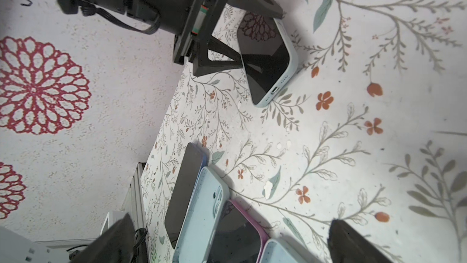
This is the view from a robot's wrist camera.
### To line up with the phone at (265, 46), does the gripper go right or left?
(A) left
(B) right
B

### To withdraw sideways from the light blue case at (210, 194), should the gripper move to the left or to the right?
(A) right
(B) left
A

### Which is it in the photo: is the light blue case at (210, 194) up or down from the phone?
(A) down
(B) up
A

